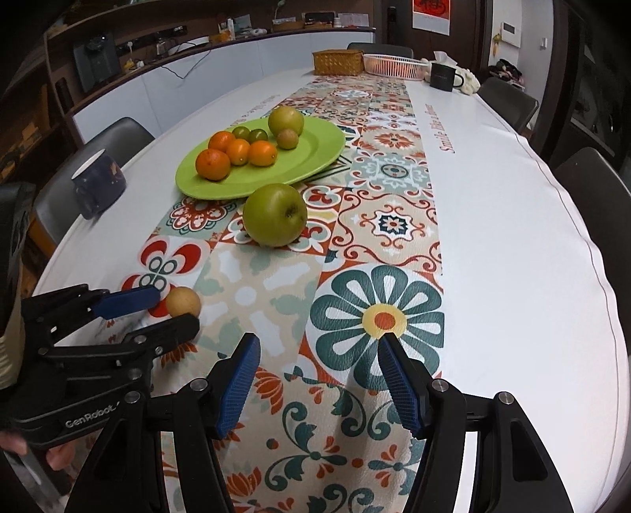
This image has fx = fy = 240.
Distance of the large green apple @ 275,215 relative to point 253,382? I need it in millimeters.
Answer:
110 millimeters
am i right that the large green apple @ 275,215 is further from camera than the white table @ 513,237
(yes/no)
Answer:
no
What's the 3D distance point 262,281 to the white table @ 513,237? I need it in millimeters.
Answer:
243 millimeters
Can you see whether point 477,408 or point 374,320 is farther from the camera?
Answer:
point 374,320
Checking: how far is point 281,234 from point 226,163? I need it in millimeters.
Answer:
137 millimeters
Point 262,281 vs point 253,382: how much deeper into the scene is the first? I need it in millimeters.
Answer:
42 millimeters
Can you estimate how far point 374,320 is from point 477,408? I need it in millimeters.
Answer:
93 millimeters
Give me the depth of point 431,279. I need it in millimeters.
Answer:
168 millimeters
